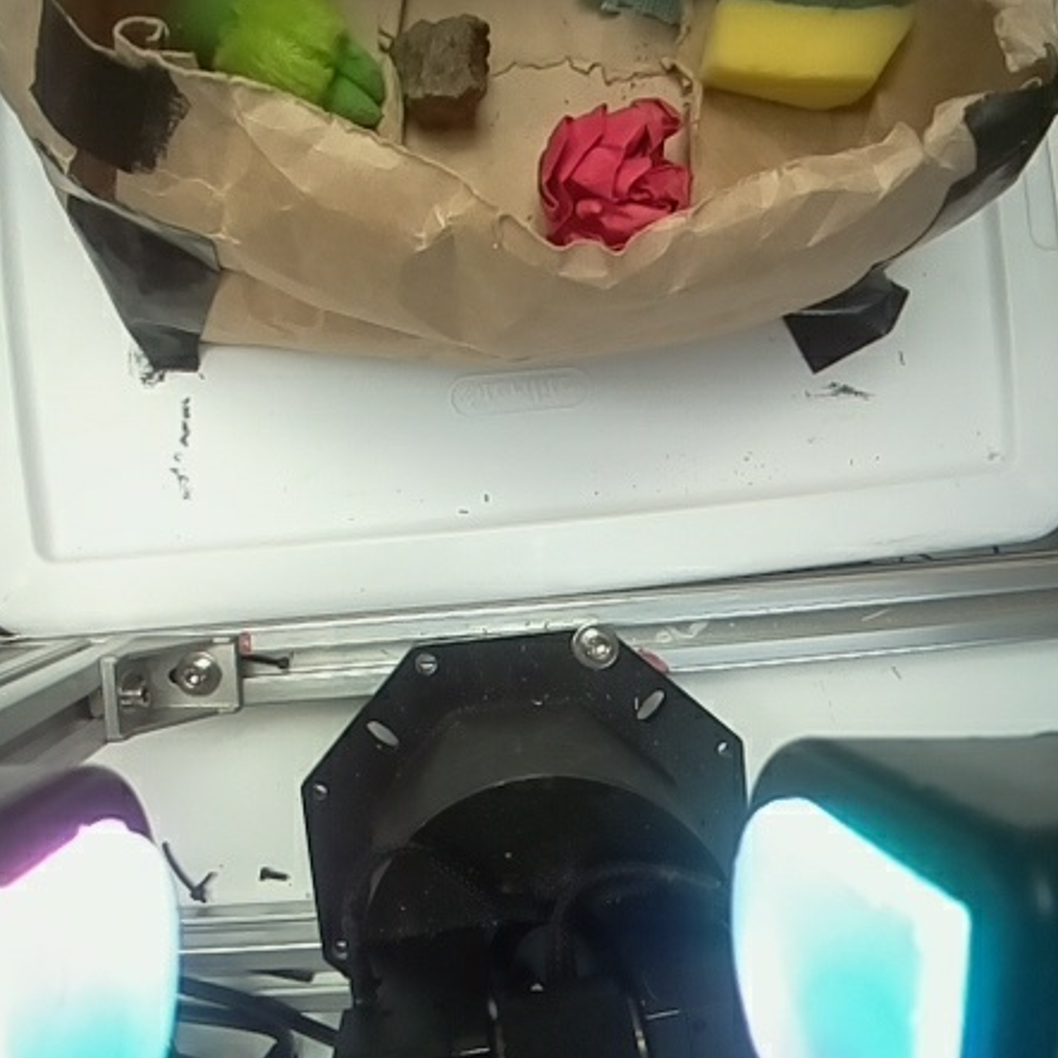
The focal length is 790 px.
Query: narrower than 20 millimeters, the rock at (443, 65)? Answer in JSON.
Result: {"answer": false}
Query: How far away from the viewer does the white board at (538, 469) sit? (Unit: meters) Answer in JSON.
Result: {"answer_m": 0.291}
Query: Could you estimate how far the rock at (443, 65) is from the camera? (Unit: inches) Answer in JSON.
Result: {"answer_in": 9.9}
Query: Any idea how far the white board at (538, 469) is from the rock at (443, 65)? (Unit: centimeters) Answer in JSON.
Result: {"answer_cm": 14.0}
